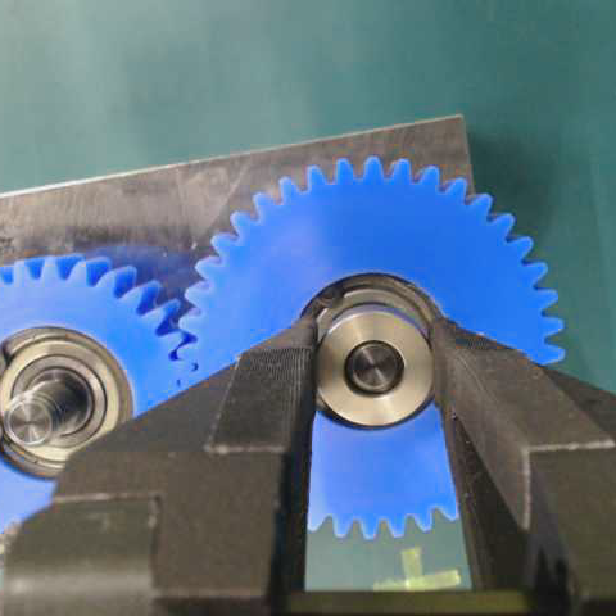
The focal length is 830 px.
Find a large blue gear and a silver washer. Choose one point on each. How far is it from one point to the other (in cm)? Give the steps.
Large blue gear: at (461, 243), depth ≈ 17.4 cm
Silver washer: at (376, 367), depth ≈ 15.2 cm
Difference in the image plane ≈ 3.1 cm
Depth difference = 17.4 − 15.2 = 2.2 cm
Total distance = √(difference in the image plane² + depth difference²) = √(3.1² + 2.2²) = 3.8 cm
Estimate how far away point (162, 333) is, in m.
0.179
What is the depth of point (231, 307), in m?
0.176
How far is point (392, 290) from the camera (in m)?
0.174
